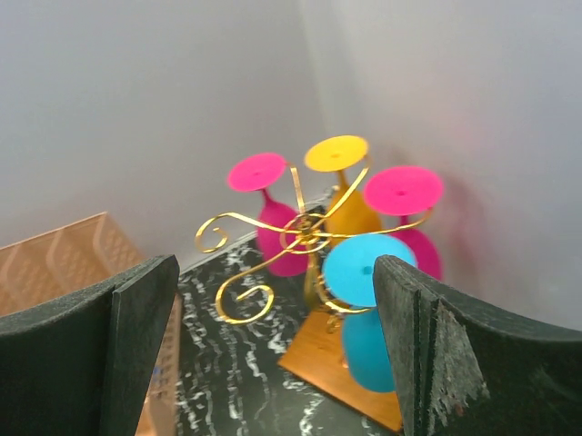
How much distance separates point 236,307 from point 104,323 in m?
0.658

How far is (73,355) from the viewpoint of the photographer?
7.8 cm

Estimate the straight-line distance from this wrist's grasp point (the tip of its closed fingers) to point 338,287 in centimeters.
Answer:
14.7

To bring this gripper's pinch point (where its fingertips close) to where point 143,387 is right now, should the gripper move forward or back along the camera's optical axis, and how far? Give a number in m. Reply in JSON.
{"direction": "back", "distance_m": 0.033}

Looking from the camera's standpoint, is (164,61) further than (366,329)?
Yes

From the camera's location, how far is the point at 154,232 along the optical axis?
0.799 metres

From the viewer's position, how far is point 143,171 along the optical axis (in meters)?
0.711

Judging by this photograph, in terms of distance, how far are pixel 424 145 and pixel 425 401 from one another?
35.4 cm

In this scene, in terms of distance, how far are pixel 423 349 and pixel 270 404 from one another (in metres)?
0.549

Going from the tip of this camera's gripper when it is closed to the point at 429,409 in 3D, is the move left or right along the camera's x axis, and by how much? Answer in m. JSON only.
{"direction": "right", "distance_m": 0.045}

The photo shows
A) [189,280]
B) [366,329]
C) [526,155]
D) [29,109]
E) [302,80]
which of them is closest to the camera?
[526,155]

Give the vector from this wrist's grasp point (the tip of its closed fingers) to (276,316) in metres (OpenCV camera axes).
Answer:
(-0.020, 0.166, 0.539)

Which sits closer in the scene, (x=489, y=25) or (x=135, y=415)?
(x=135, y=415)

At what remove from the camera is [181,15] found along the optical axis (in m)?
0.582

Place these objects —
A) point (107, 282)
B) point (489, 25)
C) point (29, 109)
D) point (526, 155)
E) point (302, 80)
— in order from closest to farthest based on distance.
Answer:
point (107, 282)
point (489, 25)
point (526, 155)
point (29, 109)
point (302, 80)

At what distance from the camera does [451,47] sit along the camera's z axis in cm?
29.7

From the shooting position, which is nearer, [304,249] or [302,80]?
[304,249]

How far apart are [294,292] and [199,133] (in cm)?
36.9

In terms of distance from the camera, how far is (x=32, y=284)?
60.4cm

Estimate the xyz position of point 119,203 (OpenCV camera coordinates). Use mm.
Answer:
(-354, -36, 731)

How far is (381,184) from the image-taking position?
0.363 meters

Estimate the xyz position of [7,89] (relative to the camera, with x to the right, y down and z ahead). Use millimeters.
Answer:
(-447, -208, 557)

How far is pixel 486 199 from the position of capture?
353mm

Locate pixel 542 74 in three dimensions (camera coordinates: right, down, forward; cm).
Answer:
(16.6, -9.8, 23.4)

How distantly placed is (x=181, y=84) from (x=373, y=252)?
0.513m

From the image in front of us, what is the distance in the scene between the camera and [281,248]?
48.5cm

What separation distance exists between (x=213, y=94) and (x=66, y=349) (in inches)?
26.05
